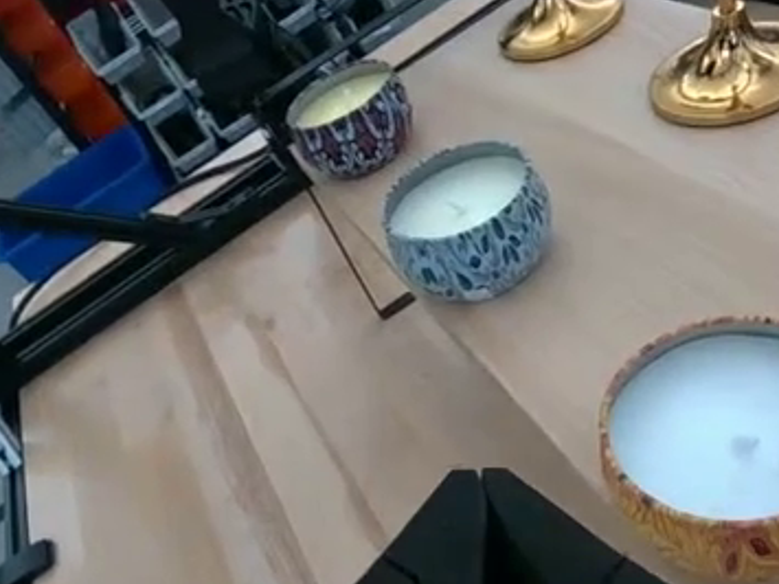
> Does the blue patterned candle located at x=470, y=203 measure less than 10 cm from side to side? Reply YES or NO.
YES
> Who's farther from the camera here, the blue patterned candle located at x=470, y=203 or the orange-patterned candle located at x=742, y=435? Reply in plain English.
Of the pair the blue patterned candle located at x=470, y=203 and the orange-patterned candle located at x=742, y=435, the one farther out is the blue patterned candle.
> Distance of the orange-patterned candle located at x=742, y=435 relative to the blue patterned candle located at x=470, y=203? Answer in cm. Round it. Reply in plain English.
As the crow flies, the blue patterned candle located at x=470, y=203 to the orange-patterned candle located at x=742, y=435 is 14 cm.
